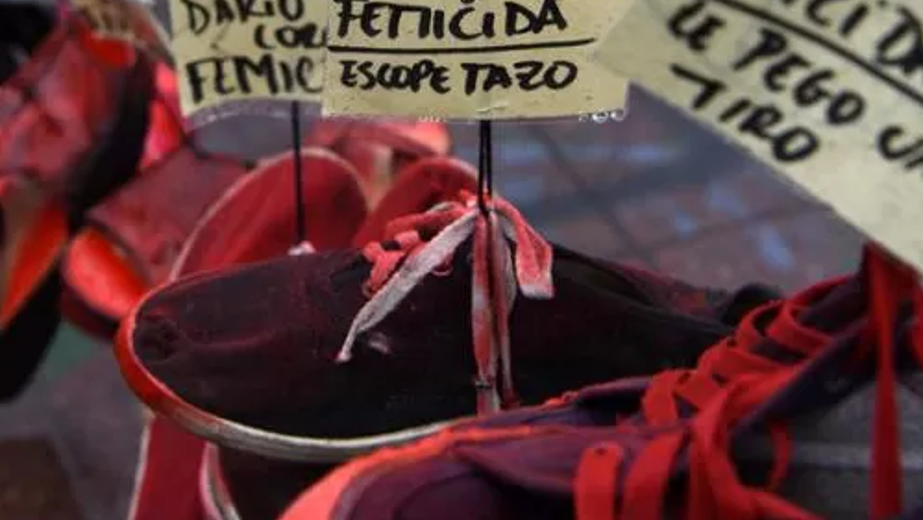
Where along the depth axis is the thin black string at (298, 178), counting from the camera? I need it in cm. -> 104.6
How far away does the stained yellow paper at (872, 47) sit from the point where this was shot? I need it in cm. -> 70.7
Find the distance between the red sneaker at (398, 335) and the thin black string at (298, 178). I need it in cm. -> 15.1
How far away does the red sneaker at (398, 335) sit from the point where this was shot? I need it in cm. -> 90.8
Between the stained yellow paper at (872, 47) and the red shoelace at (491, 289), how far is it? I need it in cm. -> 22.8
Kindly provide the distance between the point at (463, 260) and the point at (202, 371). I need it in cm. -> 10.6
Which one is more in the foreground, the point at (298, 374) or the point at (796, 339)? -> point at (796, 339)
Estimate the distance from the camera to the point at (202, 371). I need it in cm. -> 91.0
